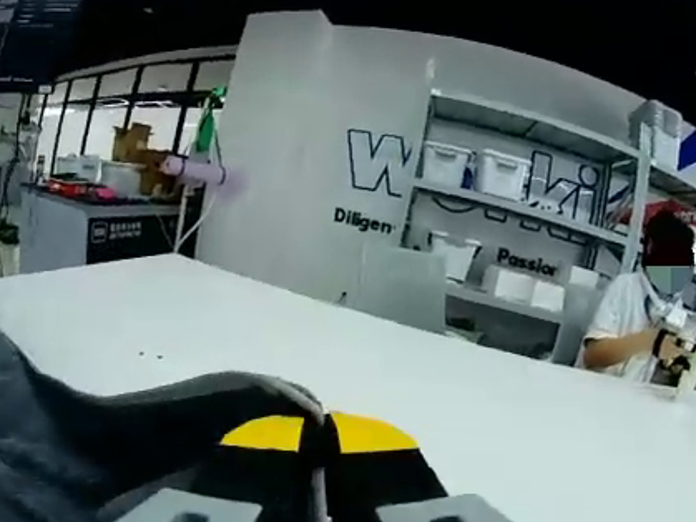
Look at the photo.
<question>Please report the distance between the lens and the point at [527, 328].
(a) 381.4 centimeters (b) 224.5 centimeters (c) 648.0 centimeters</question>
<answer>b</answer>
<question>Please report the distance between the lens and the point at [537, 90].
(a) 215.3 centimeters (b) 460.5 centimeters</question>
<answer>a</answer>
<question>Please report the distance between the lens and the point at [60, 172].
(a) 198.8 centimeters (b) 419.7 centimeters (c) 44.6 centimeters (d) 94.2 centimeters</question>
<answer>a</answer>
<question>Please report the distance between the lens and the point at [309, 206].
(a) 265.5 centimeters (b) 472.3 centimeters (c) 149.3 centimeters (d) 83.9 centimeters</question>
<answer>a</answer>
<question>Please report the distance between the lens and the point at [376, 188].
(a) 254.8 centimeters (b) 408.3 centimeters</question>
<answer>a</answer>
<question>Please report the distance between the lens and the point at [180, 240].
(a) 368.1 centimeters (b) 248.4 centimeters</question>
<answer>b</answer>
